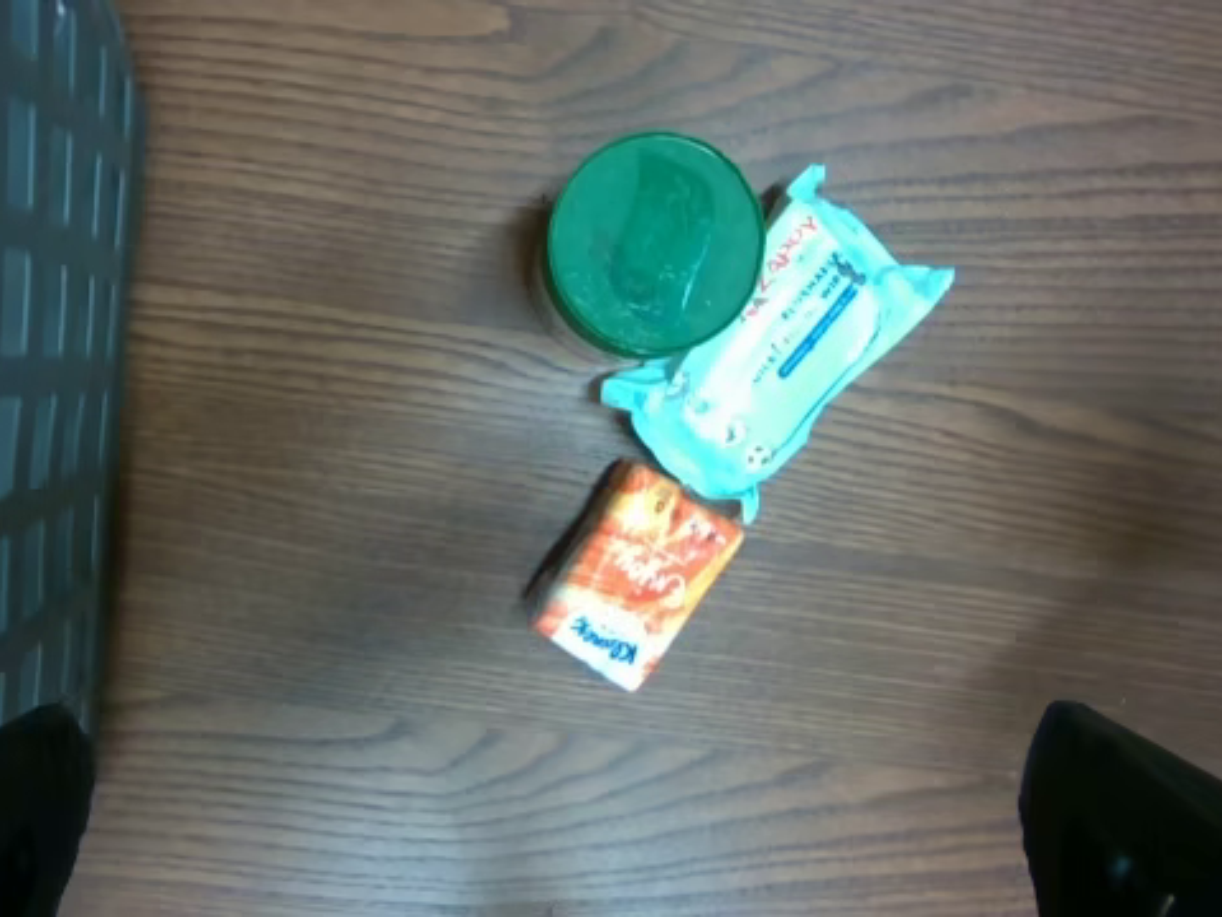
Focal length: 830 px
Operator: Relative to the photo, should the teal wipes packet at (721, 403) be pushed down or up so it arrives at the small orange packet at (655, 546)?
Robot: down
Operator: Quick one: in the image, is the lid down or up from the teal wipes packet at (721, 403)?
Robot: up
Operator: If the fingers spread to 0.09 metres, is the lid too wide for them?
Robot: nope
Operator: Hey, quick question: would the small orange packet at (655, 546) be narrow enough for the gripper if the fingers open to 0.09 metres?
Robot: yep
